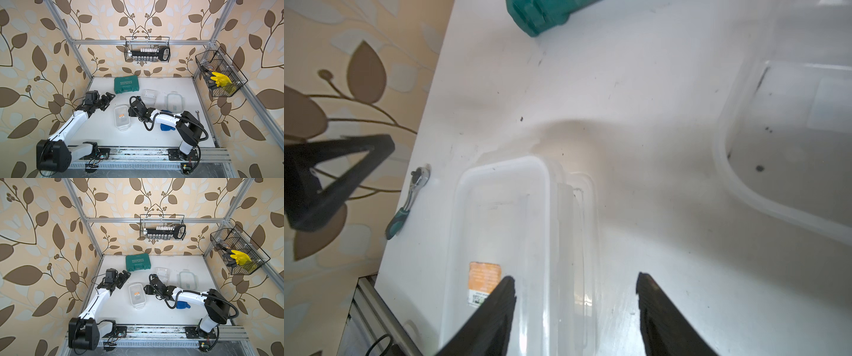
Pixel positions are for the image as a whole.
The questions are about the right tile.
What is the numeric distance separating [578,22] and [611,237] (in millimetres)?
255

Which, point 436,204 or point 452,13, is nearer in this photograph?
point 436,204

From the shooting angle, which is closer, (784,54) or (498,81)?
(784,54)

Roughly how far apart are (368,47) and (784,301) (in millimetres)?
709

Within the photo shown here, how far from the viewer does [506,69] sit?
318mm

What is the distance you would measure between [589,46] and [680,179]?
0.183 meters

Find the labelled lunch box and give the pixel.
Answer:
(499, 215)

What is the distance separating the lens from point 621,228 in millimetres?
189

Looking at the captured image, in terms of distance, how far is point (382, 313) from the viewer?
0.371 metres

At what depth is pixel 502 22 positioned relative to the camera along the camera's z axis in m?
0.349

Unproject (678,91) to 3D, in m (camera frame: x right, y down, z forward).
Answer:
(0.100, -0.073, 0.187)

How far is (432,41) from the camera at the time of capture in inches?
19.68

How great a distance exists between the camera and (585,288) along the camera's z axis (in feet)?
0.640

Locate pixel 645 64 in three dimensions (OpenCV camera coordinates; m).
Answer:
(0.077, -0.107, 0.207)

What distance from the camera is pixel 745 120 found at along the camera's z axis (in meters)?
0.158

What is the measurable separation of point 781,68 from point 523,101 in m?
0.268

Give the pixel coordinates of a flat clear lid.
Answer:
(583, 221)

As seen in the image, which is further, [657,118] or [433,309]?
[433,309]

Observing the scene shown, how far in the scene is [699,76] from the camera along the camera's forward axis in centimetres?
18.0
